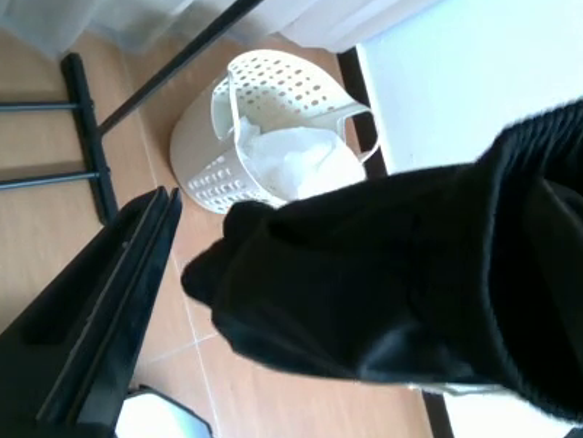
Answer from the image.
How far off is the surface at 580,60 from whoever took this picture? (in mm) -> 1229
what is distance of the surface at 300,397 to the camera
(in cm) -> 139.6
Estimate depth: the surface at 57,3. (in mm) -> 1013
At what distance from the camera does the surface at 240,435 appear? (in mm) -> 1252
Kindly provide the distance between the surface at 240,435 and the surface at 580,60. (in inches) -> 53.5
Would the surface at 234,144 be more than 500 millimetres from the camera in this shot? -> yes
